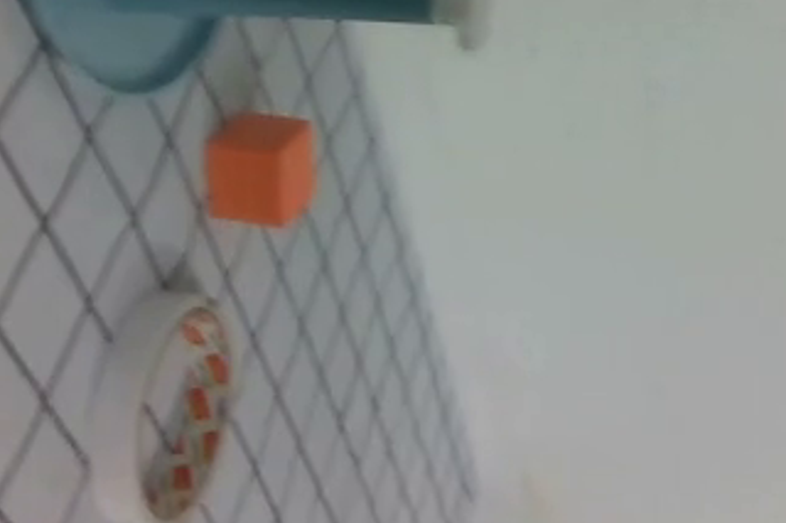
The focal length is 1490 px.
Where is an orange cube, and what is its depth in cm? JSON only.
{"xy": [261, 153], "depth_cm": 63.4}
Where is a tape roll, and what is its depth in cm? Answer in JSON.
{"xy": [153, 492], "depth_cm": 60.1}
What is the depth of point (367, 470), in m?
0.916
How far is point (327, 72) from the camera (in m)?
0.795
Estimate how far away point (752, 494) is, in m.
1.094
